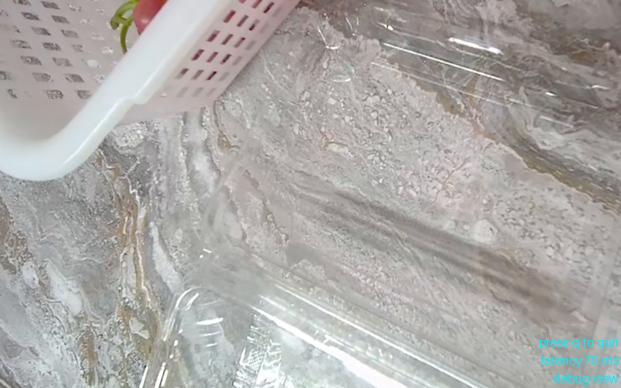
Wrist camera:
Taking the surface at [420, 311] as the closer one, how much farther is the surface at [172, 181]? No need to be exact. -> 0.06m
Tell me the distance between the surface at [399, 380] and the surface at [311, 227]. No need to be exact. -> 0.08m
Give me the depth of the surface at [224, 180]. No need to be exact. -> 0.29m
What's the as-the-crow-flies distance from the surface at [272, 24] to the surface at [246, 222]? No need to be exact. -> 0.10m
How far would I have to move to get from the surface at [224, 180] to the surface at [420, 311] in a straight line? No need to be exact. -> 0.13m
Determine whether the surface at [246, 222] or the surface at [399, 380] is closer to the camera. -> the surface at [399, 380]
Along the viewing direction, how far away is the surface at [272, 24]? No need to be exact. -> 0.26m
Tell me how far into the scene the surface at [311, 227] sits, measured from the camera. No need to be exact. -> 0.26m
